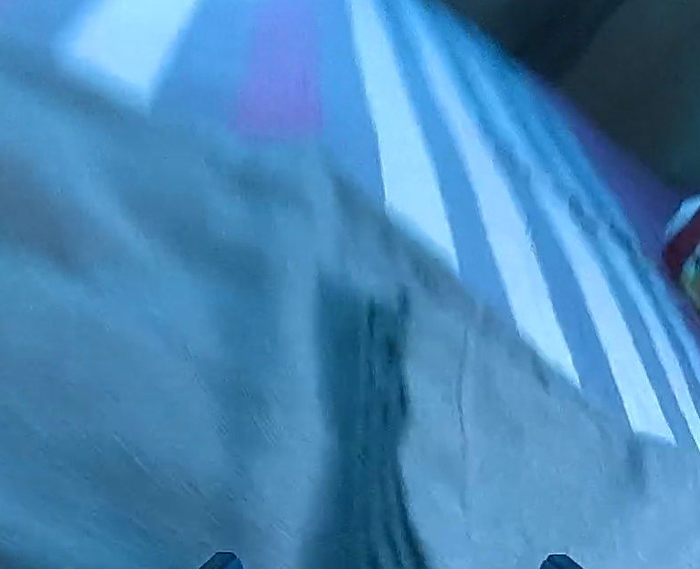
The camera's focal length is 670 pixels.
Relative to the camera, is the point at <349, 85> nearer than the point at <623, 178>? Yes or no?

Yes.

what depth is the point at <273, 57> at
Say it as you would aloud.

Eighteen inches.

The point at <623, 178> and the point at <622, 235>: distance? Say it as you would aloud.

Fourteen inches.

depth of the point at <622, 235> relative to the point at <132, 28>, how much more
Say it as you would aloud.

Sixteen inches.

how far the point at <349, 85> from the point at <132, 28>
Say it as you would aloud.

Seven inches.

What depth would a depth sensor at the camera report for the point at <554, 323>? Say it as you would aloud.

Eighteen inches.

